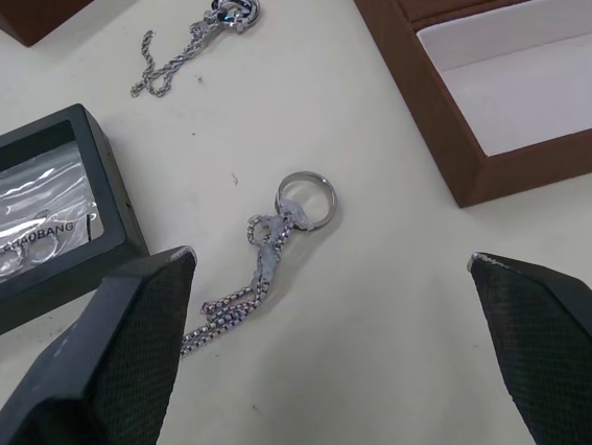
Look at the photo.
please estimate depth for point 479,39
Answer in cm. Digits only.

15.9

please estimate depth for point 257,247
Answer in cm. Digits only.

14.2

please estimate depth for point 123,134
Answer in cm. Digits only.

17.2

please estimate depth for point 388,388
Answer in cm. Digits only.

11.7

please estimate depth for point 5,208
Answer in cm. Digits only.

15.8

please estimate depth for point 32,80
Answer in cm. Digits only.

19.3

